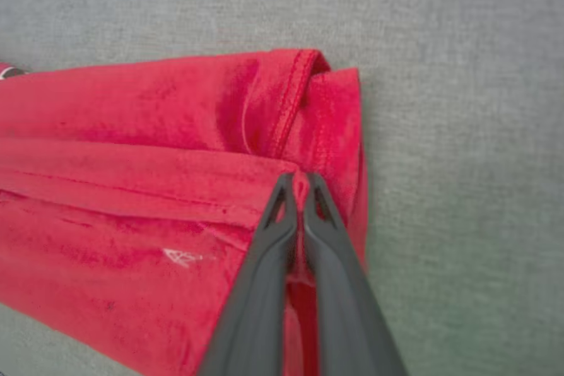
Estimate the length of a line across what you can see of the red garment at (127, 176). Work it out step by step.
Real size ≈ 14.0 cm
Opposite edges: (123, 363), (131, 64)
Size in the image = √((131 - 123)² + (363 - 64)²) = 299 px
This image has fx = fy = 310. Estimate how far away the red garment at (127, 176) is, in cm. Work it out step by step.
Depth = focal length × real size / size in the image = 310 × 14.0 / 299 = 14.5 cm
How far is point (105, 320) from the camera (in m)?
0.142
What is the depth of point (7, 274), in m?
0.161
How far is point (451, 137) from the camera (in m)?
0.114
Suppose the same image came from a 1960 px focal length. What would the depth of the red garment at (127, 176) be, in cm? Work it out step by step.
Depth = focal length × real size / size in the image = 1960 × 14.0 / 299 = 91.8 cm
